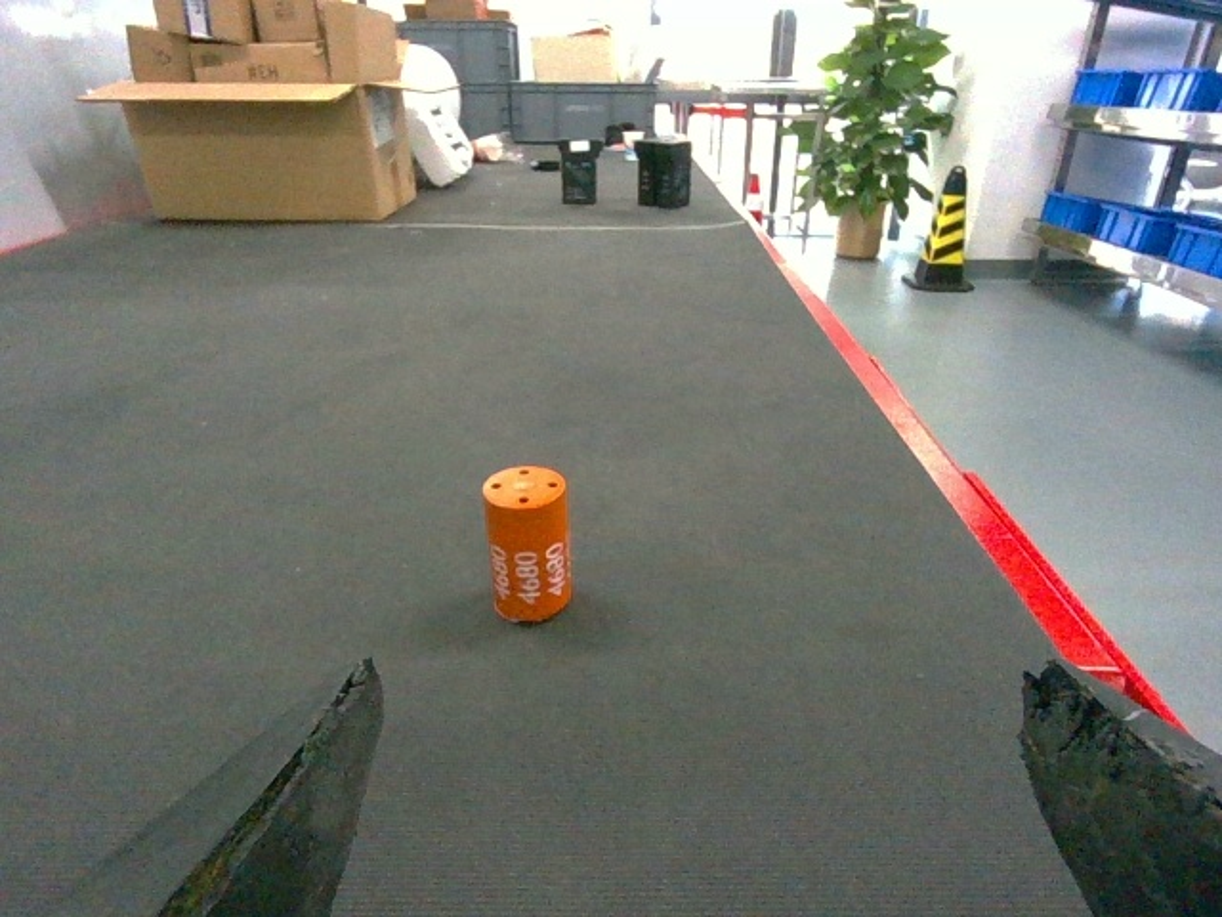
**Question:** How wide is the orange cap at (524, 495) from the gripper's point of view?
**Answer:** Somewhere near 4.1 centimetres.

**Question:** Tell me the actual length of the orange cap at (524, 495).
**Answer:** Somewhere around 8.5 centimetres.

